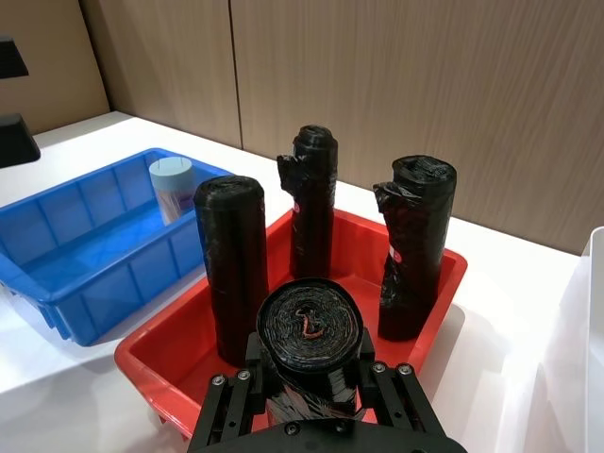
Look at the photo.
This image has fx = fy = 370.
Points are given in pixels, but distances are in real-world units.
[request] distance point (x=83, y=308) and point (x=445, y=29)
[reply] Roughly 0.459 m
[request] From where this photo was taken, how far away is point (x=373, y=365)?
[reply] Roughly 0.139 m
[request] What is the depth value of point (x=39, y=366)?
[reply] Roughly 0.313 m
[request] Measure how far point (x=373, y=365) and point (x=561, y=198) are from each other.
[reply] Roughly 0.408 m
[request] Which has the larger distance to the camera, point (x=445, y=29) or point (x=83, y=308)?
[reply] Point (x=445, y=29)
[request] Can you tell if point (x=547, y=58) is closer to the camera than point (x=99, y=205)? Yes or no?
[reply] Yes
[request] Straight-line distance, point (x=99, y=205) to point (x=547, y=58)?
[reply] Roughly 0.529 m
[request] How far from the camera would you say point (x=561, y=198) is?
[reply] Roughly 0.427 m
